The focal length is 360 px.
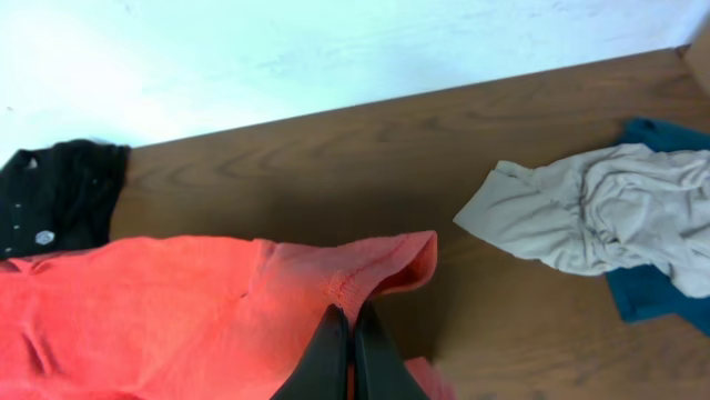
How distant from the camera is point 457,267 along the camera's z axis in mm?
549

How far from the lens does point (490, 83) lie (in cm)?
70.3

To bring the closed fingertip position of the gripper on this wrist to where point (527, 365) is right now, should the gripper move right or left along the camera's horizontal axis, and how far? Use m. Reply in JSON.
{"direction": "right", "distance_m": 0.232}

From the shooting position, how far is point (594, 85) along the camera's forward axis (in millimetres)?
654

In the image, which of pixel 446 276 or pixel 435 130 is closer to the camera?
pixel 446 276

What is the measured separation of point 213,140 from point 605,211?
721 millimetres

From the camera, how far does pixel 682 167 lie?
46.2 centimetres

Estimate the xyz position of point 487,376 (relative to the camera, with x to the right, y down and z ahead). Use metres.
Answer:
(0.180, 0.236, 0.474)

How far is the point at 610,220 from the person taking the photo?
0.481 metres

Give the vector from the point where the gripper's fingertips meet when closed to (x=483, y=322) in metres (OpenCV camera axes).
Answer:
(0.186, 0.141, 0.411)

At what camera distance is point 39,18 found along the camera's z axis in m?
0.539

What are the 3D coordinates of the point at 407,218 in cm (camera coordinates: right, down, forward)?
(9.4, 3.4, 60.4)

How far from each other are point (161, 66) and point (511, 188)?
0.632 m

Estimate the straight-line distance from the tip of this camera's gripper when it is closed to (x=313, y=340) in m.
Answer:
0.025

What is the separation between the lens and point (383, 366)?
62mm

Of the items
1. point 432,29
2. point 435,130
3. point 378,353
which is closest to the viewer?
point 378,353

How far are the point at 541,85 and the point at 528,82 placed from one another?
2.4 centimetres

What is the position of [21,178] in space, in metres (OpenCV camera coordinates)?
(-0.621, -0.037, 0.671)

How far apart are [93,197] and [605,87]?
98.4 cm

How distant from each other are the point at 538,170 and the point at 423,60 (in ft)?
0.914

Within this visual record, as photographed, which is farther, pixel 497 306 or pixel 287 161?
pixel 287 161

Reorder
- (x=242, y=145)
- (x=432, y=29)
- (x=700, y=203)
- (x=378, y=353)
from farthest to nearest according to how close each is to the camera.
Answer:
(x=242, y=145)
(x=432, y=29)
(x=700, y=203)
(x=378, y=353)

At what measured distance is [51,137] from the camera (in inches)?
30.25

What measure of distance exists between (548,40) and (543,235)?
0.352 m

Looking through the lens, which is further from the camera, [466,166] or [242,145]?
[242,145]

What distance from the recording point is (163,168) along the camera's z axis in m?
0.769

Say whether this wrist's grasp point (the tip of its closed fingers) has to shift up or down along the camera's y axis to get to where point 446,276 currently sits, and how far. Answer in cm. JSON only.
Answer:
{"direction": "down", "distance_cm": 8.3}
